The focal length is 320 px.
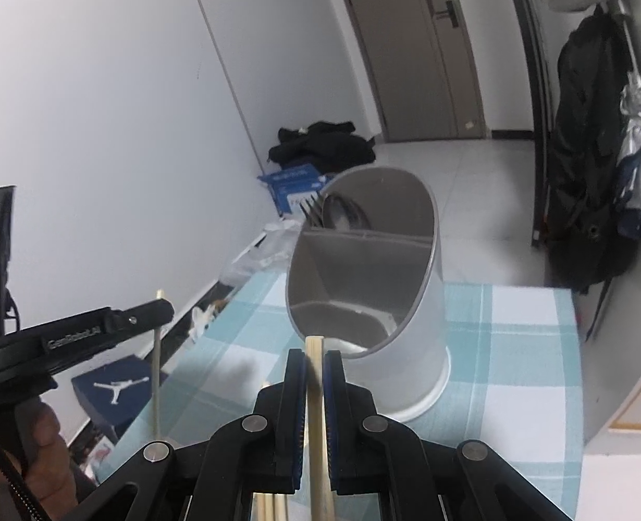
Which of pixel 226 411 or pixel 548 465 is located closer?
pixel 548 465

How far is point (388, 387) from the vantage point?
0.204m

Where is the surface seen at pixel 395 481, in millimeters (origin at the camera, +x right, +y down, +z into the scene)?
(15, 44, 53)

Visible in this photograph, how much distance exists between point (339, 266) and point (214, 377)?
210 mm

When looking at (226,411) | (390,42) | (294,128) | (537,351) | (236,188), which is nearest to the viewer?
(537,351)

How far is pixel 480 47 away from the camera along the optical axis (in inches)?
66.24

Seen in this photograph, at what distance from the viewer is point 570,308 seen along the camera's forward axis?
0.262 m

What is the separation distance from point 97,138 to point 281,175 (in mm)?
774

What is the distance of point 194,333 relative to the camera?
0.930 metres

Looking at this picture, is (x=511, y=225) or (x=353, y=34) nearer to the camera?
(x=511, y=225)

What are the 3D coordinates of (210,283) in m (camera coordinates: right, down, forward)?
(-0.427, 0.086, 1.202)

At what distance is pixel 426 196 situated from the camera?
0.637 feet

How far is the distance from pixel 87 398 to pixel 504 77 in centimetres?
276.9

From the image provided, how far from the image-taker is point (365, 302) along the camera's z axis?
24.5 centimetres

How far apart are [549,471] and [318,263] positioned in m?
0.247

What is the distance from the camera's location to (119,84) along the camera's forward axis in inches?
31.12

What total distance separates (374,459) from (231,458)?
0.033m

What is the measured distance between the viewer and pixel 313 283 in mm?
246

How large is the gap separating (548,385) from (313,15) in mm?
2321

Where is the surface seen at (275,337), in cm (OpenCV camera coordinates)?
(-5.2, 9.0, 36.5)

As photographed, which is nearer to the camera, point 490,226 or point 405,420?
point 405,420

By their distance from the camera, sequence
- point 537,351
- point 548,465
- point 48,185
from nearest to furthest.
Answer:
point 548,465 < point 537,351 < point 48,185

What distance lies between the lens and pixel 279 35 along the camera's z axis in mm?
1443
